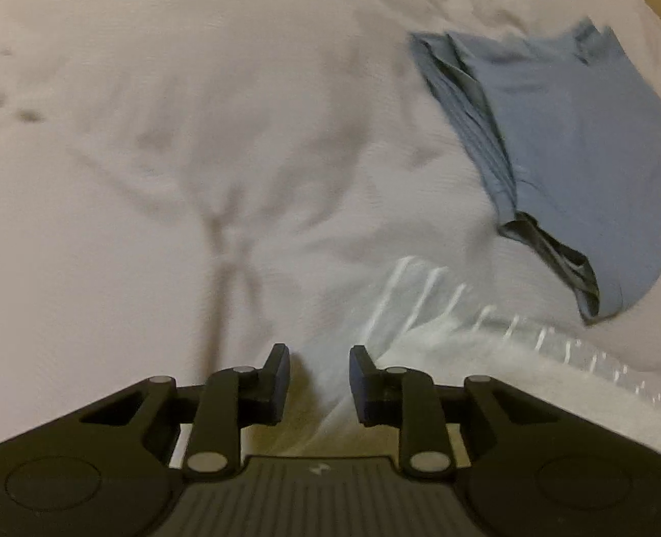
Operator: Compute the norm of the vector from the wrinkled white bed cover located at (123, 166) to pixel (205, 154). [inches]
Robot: 2 in.
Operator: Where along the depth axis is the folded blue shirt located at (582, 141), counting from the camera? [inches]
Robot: 8 in.
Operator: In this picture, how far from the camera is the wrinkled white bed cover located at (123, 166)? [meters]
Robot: 0.20 m.
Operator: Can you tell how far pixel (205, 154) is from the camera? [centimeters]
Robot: 21 cm.
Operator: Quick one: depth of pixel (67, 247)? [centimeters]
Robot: 19 cm.
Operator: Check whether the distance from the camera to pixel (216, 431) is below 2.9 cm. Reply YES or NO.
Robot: NO.
